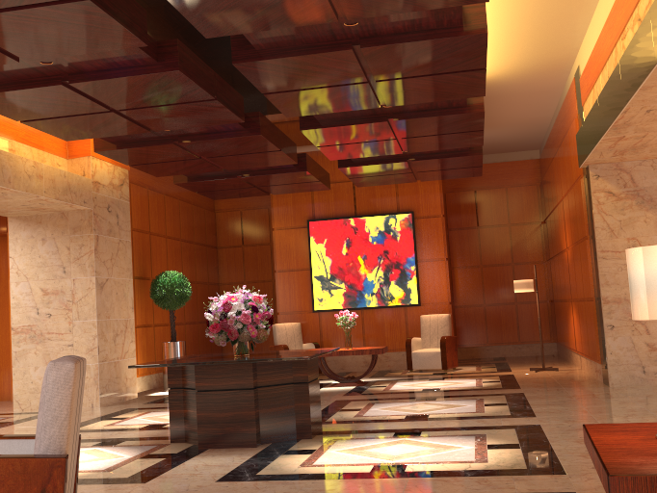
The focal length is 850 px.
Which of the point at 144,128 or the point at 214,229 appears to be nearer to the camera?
the point at 144,128

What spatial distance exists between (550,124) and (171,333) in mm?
7432

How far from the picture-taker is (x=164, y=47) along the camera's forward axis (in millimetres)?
7438

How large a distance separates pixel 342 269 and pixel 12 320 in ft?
20.3

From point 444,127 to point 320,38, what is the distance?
148 inches

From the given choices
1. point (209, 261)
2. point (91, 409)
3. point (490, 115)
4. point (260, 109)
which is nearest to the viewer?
point (91, 409)

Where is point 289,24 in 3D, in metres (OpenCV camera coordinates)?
(-0.30, -1.68, 6.43)

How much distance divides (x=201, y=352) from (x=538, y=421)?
33.6 ft

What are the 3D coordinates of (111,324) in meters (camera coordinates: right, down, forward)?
(-3.11, 1.12, 12.14)

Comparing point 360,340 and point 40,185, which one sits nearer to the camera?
point 40,185

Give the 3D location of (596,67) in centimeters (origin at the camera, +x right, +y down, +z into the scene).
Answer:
(292, -195, 939)

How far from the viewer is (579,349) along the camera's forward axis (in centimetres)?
1297

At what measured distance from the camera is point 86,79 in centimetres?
755

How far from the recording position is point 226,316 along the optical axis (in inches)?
305

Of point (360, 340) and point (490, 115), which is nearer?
point (490, 115)

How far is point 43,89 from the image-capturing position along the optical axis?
7673 mm

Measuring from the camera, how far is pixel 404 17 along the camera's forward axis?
6.74m

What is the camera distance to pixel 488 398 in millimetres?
10044

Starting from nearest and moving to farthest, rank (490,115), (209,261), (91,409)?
(91,409)
(490,115)
(209,261)

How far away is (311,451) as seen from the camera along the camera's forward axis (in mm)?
6883

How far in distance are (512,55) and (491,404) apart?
4392 mm

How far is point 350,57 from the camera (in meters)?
7.36

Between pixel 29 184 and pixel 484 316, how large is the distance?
10301 millimetres
